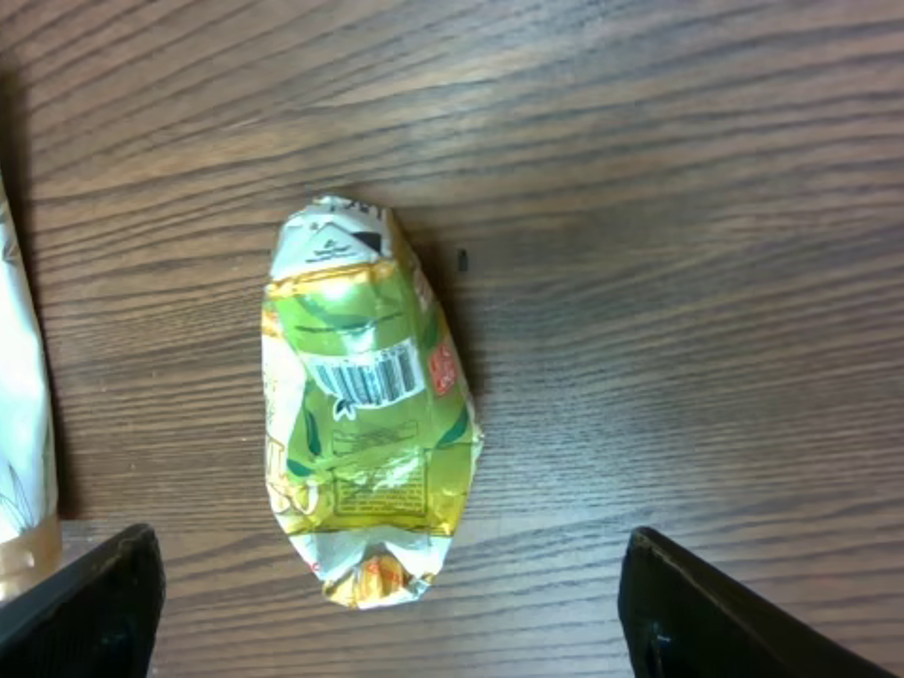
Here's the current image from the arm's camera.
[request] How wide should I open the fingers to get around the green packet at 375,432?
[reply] The estimated width of the green packet at 375,432 is 61 mm.
